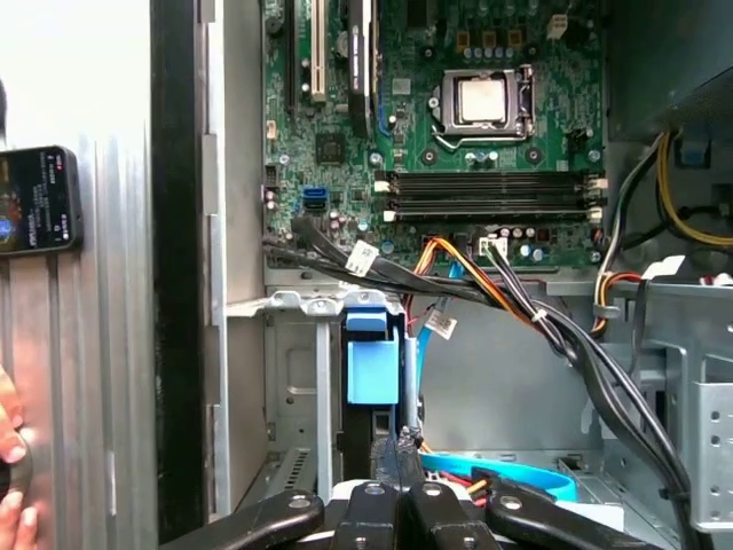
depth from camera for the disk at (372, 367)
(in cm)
18.9 cm
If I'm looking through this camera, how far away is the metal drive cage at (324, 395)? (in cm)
19.2 cm
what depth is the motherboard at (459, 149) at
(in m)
0.326 m
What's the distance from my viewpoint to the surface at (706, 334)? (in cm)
22.3 cm
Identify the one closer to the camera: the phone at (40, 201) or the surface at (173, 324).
the surface at (173, 324)
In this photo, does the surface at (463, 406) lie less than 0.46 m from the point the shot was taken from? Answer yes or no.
yes
